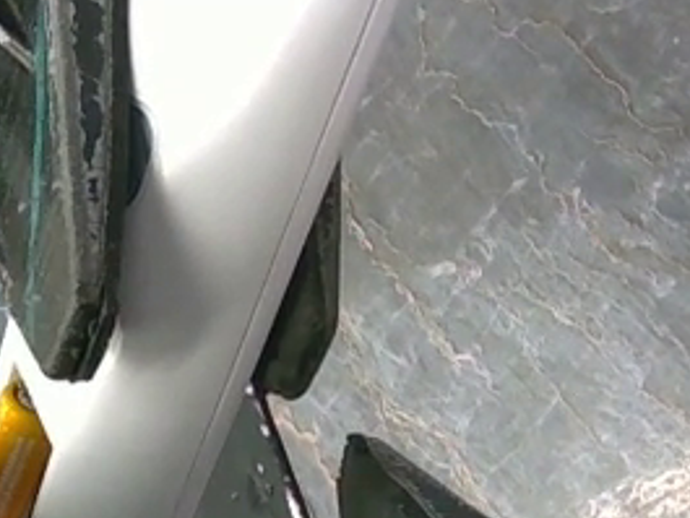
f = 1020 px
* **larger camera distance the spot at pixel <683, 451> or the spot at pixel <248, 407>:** the spot at pixel <248, 407>
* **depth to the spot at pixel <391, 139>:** 0.378 m
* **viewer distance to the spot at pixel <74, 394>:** 0.121 m
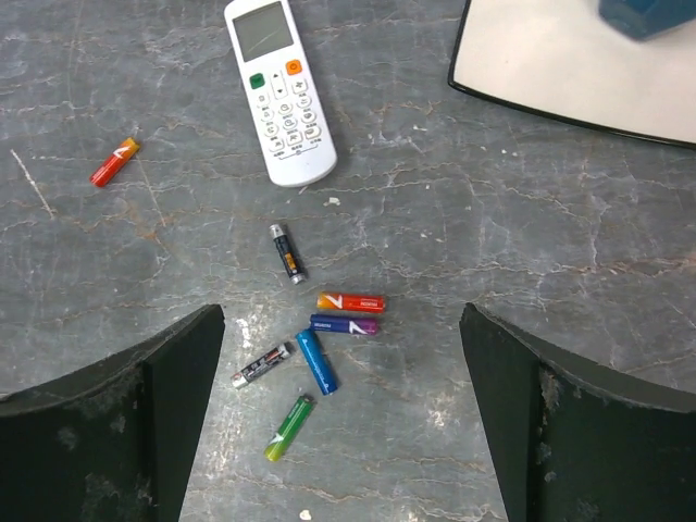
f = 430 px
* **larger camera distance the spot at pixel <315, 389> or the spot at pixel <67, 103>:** the spot at pixel <67, 103>
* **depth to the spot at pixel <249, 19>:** 0.295 m
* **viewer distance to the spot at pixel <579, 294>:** 0.265 m
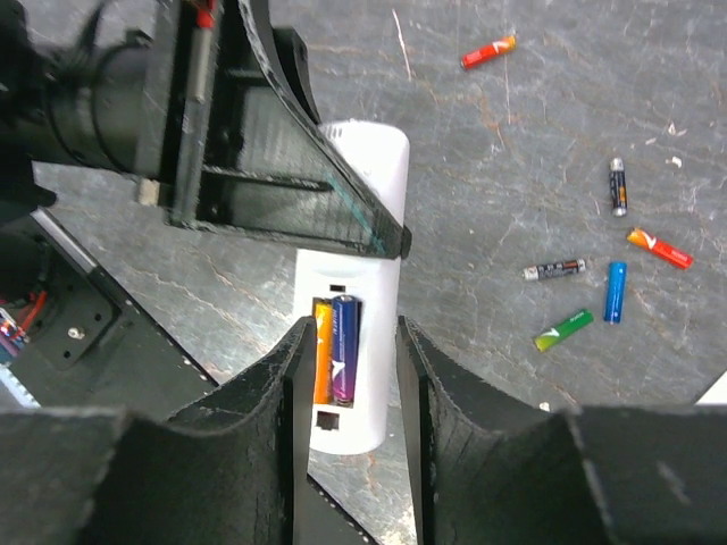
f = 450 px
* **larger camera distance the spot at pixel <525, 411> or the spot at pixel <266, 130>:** the spot at pixel <266, 130>
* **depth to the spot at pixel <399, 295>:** 0.339 m
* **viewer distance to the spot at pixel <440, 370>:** 0.099 m
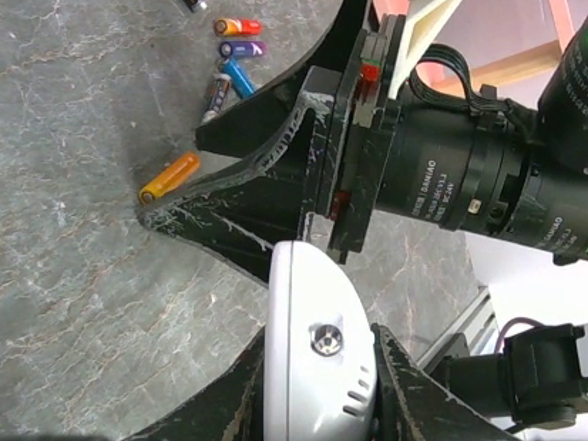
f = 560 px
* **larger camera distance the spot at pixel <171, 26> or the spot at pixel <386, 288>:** the spot at pixel <386, 288>
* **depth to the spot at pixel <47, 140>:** 0.240 m
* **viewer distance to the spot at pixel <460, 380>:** 0.522 m
